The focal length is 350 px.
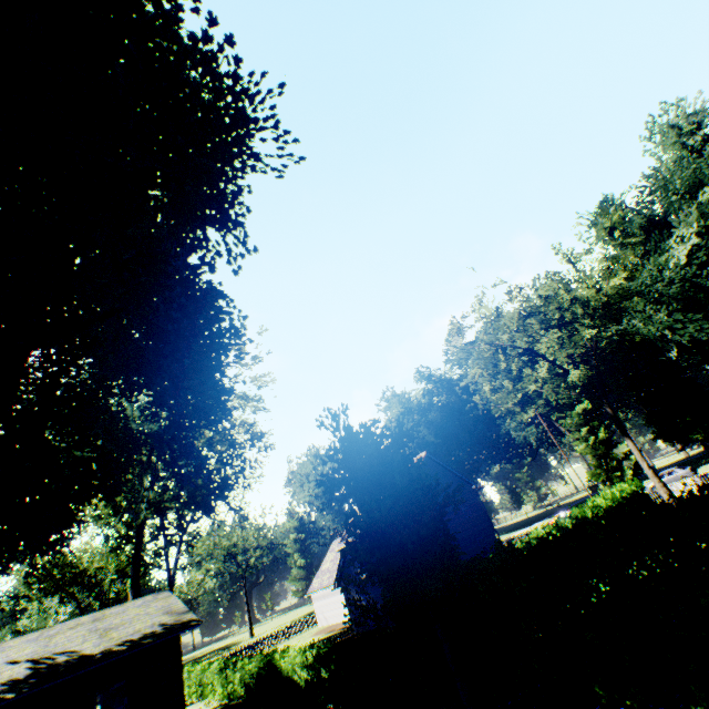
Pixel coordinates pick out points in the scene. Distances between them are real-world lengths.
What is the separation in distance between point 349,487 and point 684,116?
190 feet

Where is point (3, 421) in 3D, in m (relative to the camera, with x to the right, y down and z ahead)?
(-13.72, 2.62, 13.88)

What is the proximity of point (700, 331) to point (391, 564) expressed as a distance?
195 feet

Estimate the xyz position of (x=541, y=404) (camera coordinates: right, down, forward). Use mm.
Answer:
(17113, 4621, 32500)

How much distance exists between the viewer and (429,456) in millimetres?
36125

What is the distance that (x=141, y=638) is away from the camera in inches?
580

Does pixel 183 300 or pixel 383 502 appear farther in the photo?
pixel 183 300

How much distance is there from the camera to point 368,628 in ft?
86.7

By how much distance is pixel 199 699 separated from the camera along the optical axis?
84.5 feet

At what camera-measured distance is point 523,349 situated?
105 feet

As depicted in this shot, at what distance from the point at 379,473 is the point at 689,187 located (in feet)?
188

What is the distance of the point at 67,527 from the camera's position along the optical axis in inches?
656

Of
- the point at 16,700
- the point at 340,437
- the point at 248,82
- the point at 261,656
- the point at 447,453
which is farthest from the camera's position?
the point at 447,453

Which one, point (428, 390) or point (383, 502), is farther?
point (428, 390)

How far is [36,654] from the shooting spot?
1466 centimetres

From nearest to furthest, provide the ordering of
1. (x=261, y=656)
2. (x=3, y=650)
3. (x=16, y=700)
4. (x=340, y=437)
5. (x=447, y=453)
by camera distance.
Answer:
(x=340, y=437) → (x=16, y=700) → (x=3, y=650) → (x=261, y=656) → (x=447, y=453)

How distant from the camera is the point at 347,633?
95.1 ft

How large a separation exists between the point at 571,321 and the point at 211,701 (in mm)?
38033

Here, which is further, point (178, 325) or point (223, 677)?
point (223, 677)

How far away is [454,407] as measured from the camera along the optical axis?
74.2 metres

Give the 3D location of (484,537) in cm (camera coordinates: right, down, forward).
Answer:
(1244, 1752, 3388)

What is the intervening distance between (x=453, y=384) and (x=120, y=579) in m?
76.0

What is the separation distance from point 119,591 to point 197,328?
56611 mm
